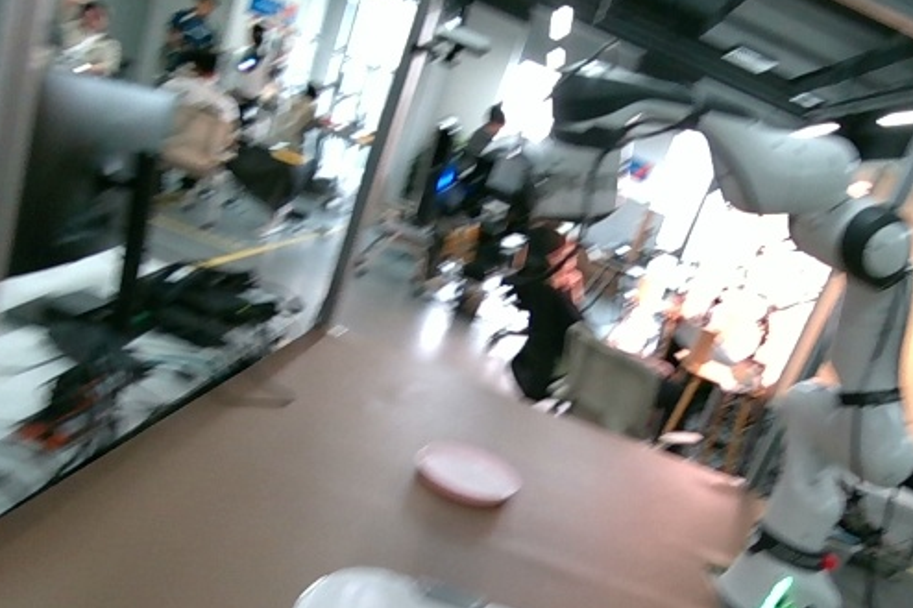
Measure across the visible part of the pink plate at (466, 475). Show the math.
Actual size ≈ 18.3 cm
Edges: (416, 453), (513, 495)
Size in pixels = √((513 - 416)² + (495 - 453)²) = 106 px
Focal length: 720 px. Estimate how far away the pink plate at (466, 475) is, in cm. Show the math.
Depth = focal length · actual size / size in pixels = 720 · 18.3 / 106 = 124.3 cm
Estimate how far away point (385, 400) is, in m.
1.51
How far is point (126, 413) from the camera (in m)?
1.04
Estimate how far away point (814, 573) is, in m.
1.16
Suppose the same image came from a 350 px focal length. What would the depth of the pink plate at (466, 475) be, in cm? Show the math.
Depth = focal length · actual size / size in pixels = 350 · 18.3 / 106 = 60.4 cm
